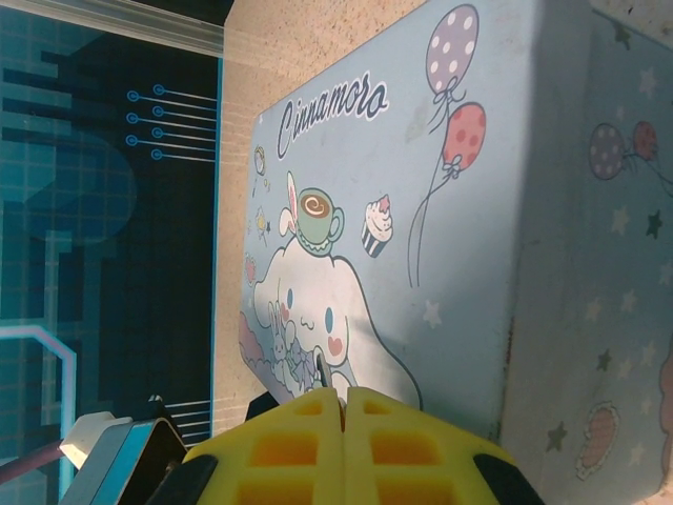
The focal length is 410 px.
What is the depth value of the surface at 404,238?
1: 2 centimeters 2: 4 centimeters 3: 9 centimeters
3: 9 centimeters

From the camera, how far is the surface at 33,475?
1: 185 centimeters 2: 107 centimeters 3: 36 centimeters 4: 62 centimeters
4: 62 centimeters

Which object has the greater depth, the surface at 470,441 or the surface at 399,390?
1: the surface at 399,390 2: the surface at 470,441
1: the surface at 399,390

